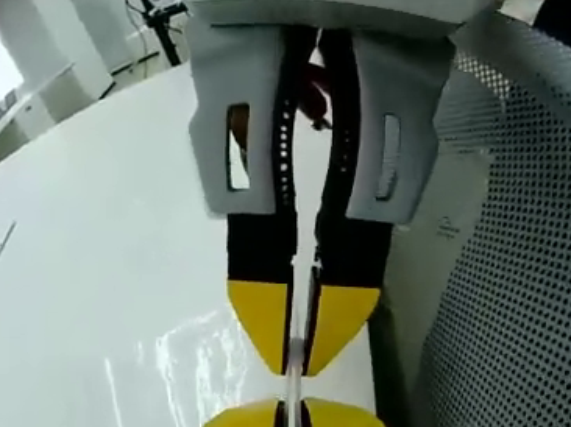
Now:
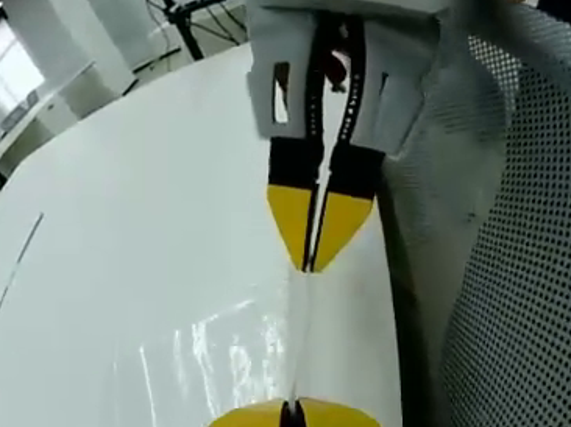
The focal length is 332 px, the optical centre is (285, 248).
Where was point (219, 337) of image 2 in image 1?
[181, 351]
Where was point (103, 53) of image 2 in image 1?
[83, 55]
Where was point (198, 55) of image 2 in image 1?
[176, 60]
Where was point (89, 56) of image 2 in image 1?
[69, 58]
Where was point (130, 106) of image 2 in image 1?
[105, 112]
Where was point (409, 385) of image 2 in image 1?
[376, 400]
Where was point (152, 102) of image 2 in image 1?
[125, 107]
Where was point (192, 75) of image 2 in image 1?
[168, 82]
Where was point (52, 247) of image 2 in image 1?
[23, 254]
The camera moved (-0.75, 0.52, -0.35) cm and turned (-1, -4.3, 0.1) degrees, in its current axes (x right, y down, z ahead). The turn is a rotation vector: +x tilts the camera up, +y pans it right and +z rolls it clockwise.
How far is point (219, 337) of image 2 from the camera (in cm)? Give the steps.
In image 1: (181, 351)
Lens distortion: too large to triangulate
Estimated depth ≈ 23.9 cm
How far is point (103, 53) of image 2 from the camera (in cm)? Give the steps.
In image 1: (83, 55)
Lens distortion: too large to triangulate
Estimated depth ≈ 350.0 cm
